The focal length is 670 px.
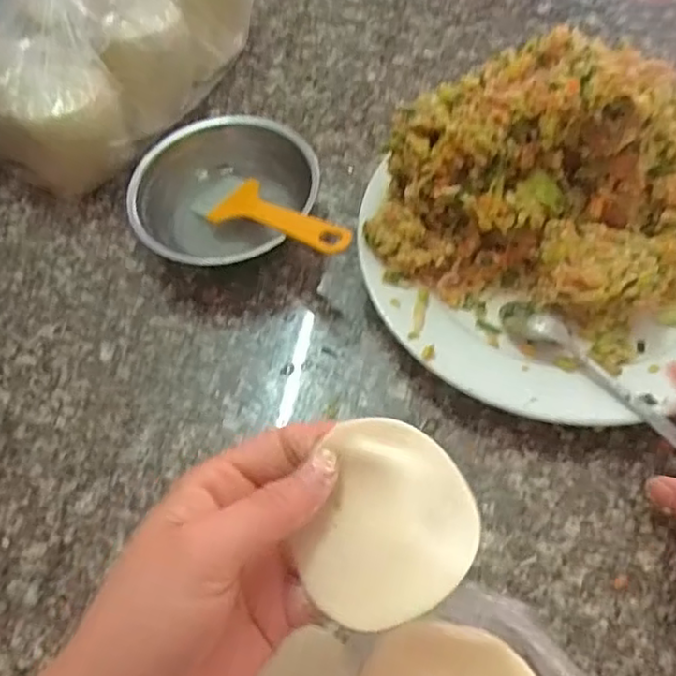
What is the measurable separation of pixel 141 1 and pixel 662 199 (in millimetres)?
367

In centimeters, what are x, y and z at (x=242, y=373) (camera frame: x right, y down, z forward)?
(-5.7, 2.1, 40.7)

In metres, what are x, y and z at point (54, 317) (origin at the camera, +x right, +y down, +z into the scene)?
(-0.184, -0.013, 0.438)

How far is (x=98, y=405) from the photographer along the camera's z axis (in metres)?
0.403

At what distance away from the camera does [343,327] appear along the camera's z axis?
0.416 m

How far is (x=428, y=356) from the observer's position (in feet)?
1.209

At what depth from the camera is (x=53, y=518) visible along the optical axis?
14.61 inches

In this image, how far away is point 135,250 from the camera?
46.3cm

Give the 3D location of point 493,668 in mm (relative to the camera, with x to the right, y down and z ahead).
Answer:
(61, 130, 265)

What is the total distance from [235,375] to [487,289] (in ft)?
0.525

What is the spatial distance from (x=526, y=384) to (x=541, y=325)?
1.47 inches

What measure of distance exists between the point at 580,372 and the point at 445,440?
82 mm

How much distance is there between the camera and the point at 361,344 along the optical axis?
0.408m

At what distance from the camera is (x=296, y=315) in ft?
1.384

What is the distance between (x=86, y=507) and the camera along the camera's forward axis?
37.3 cm

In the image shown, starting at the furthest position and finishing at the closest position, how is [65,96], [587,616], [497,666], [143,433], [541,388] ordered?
[65,96] → [143,433] → [541,388] → [587,616] → [497,666]

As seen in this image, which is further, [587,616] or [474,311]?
[474,311]

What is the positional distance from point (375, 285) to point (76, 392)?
0.632ft

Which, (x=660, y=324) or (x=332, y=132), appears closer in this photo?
(x=660, y=324)

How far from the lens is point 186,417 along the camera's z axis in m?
0.394

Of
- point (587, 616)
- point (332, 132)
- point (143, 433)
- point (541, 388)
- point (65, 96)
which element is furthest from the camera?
point (332, 132)

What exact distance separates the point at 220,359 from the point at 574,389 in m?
0.205
